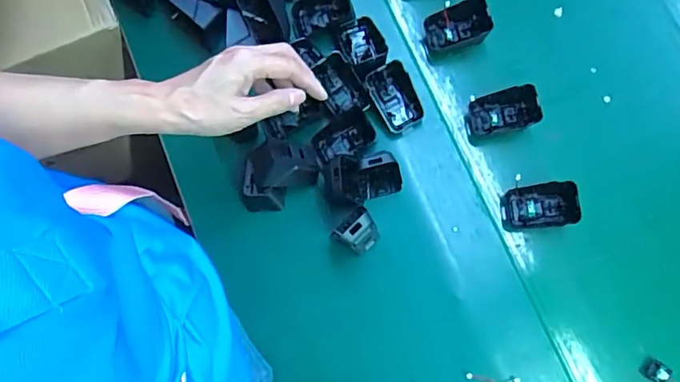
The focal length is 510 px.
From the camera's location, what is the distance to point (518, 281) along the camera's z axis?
1.758 ft

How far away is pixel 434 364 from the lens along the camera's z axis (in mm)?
508

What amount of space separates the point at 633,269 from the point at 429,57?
31.8 cm

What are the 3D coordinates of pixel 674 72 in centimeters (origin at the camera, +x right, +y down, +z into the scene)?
(37.2, -13.2, 57.0)

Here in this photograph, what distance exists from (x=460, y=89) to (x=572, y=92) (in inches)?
4.86

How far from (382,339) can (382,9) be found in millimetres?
370

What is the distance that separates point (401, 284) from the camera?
0.535m

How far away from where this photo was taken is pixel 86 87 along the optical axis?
14.66 inches

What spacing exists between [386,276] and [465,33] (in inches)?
11.26

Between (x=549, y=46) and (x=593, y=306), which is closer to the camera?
(x=593, y=306)

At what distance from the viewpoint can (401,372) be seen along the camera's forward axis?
50.7 cm

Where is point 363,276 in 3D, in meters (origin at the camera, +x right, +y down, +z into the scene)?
(0.025, 0.090, 0.542)

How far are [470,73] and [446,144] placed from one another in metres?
0.093

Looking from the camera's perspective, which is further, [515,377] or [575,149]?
[575,149]

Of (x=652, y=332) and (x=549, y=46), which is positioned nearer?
(x=652, y=332)

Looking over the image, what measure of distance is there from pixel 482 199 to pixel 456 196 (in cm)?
2.9

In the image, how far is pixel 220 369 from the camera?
40.0 centimetres

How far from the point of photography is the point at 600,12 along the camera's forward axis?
1.946 feet

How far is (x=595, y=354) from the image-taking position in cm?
51.8

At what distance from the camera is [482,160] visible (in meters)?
0.566

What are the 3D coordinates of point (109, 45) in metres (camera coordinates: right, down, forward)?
(-0.284, -0.179, 0.633)
